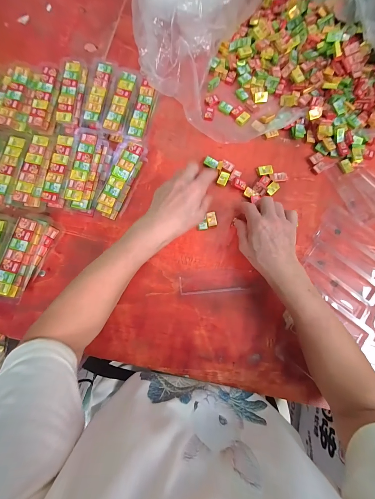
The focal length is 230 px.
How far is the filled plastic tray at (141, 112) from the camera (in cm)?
43.2
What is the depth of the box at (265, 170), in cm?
42.5
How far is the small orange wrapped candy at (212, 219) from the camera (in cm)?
40.9
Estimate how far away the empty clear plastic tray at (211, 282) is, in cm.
39.4
